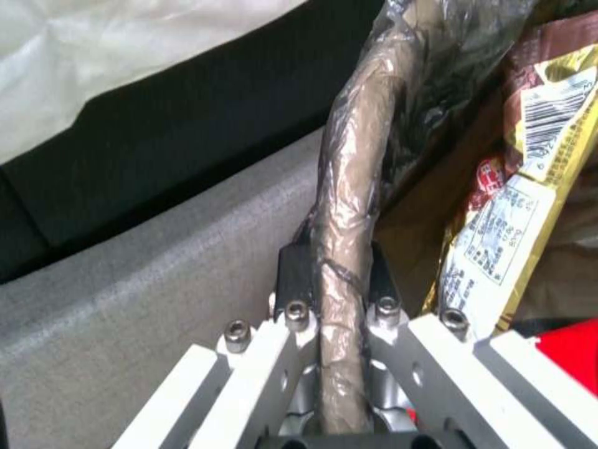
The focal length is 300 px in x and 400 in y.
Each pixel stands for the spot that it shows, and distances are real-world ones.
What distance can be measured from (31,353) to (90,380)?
4.8 cm

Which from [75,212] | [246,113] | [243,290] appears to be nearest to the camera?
[75,212]

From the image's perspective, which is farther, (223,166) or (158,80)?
(223,166)

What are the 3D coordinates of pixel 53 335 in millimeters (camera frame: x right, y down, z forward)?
(-165, 55, 201)

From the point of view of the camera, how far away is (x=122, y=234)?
238mm

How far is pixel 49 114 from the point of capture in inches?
6.39

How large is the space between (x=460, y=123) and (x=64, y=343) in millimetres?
269

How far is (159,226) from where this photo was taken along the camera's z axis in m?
0.25

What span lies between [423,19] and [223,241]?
19.3 cm

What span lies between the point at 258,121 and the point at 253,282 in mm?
123

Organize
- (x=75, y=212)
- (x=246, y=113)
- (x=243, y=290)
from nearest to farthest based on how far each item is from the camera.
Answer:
(x=75, y=212)
(x=246, y=113)
(x=243, y=290)

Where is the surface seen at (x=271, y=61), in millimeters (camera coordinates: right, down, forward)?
(-23, -100, 245)

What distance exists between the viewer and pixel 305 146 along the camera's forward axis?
310 millimetres

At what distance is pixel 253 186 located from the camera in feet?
0.91

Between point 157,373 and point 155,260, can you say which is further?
point 157,373

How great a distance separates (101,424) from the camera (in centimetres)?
26.7

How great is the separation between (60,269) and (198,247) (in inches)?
3.86

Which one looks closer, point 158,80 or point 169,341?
point 158,80

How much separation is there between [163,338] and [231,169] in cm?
12.6

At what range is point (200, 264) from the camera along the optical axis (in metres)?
0.25

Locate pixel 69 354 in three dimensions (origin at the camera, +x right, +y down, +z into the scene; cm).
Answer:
(-16.3, 6.8, 21.2)

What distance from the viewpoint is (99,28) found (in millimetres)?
139

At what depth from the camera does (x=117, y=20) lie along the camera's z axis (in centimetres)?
14.2
